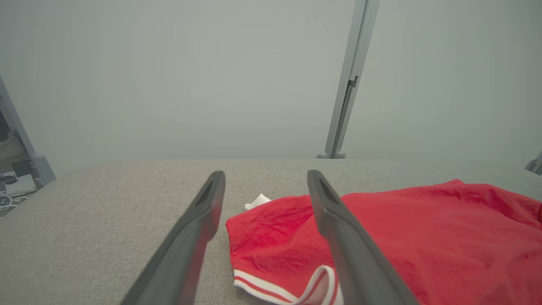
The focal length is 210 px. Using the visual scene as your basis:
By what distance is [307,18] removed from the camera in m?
0.552

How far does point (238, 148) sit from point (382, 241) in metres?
0.582

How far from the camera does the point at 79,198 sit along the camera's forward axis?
0.294 meters

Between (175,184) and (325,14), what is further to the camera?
(325,14)

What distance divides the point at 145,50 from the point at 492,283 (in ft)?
2.478

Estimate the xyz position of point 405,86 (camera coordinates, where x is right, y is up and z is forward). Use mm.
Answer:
(445, 253, 679)

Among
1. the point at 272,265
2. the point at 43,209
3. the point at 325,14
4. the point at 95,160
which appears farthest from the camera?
the point at 95,160

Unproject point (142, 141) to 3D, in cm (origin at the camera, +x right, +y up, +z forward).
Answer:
(-41.6, 6.7, 66.7)

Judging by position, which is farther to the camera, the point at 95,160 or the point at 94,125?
the point at 95,160

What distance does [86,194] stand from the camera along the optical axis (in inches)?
11.92

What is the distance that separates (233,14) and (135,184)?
1.575 feet

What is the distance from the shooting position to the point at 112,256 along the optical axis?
211 millimetres

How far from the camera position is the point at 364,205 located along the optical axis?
0.239m

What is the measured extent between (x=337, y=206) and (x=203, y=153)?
0.685 metres

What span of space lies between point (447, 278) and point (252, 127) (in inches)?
23.71

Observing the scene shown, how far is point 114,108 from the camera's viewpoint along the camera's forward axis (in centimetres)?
60.7

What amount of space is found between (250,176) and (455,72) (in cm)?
79.1

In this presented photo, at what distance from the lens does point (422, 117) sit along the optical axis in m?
0.743

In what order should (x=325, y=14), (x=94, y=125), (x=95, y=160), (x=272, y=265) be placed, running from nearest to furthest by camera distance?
1. (x=272, y=265)
2. (x=325, y=14)
3. (x=94, y=125)
4. (x=95, y=160)

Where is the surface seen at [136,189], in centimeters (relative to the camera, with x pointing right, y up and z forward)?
(-20.6, -4.2, 31.5)

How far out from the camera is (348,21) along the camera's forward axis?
1.862 feet

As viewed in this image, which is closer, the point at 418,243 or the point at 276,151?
the point at 418,243

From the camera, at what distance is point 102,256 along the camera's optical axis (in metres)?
0.211
